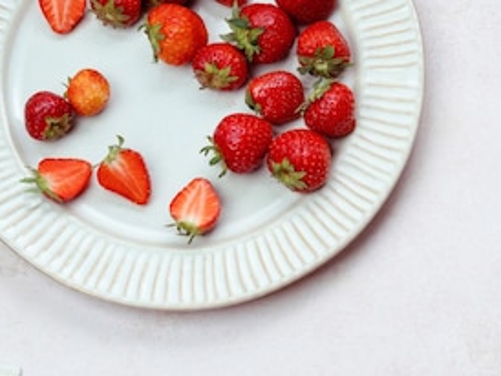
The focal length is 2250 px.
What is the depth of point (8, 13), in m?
1.271
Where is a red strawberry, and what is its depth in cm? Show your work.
Position in the image: (61, 177)
Edge pixels: (22, 181), (92, 174)
Apparent size = √((92 - 22)² + (181 - 174)²) = 70 px
True size ≈ 3.9 cm
Depth = focal length · true size / apparent size = 2250 · 3.9 / 70 = 125.4 cm
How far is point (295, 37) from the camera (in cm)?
128.1
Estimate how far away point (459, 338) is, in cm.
127.8
